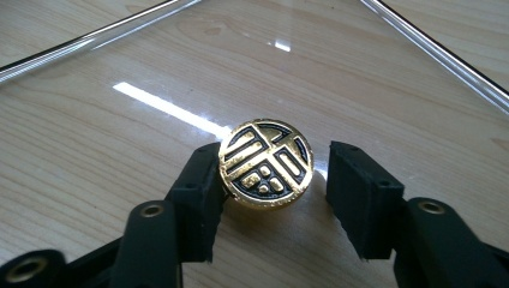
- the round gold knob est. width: 30 mm
